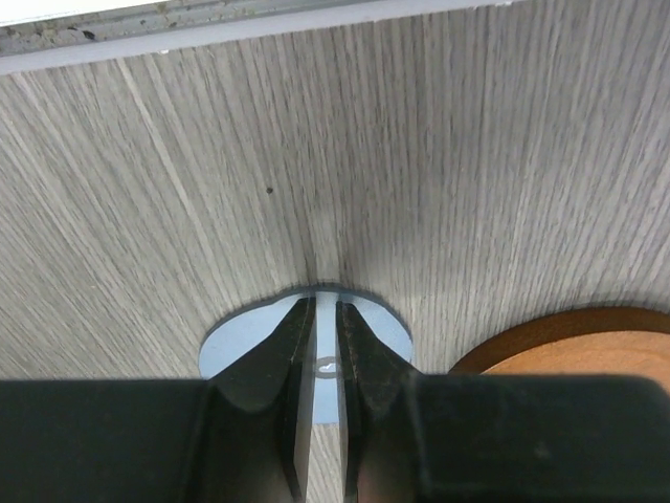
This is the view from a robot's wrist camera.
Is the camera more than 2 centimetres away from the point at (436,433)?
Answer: yes
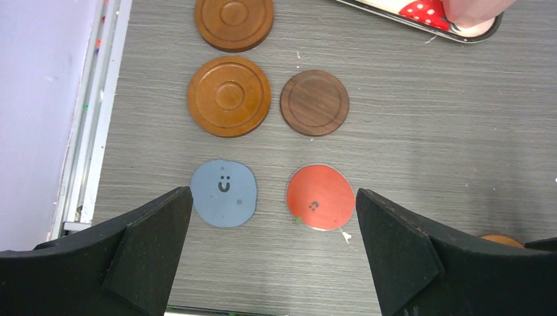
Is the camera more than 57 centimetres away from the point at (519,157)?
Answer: no
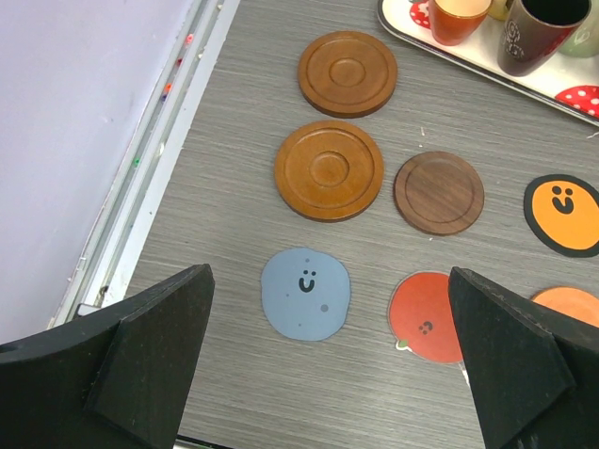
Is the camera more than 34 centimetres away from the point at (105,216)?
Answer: yes
